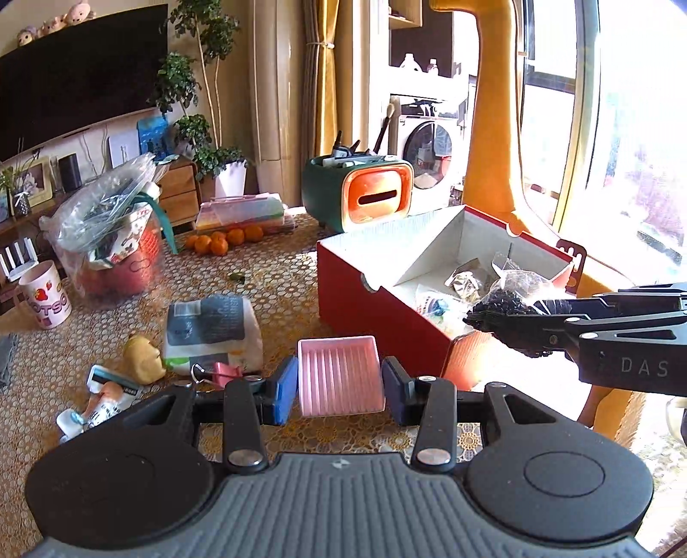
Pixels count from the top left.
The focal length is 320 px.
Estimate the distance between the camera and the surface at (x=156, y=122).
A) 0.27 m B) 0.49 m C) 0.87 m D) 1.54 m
D
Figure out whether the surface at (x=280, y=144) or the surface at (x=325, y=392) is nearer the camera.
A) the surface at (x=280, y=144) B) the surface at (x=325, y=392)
B
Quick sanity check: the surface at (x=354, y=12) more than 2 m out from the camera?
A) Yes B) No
B
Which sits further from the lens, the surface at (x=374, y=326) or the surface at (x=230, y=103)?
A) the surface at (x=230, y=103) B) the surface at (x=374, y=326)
A
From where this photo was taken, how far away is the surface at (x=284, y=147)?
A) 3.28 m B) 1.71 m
B
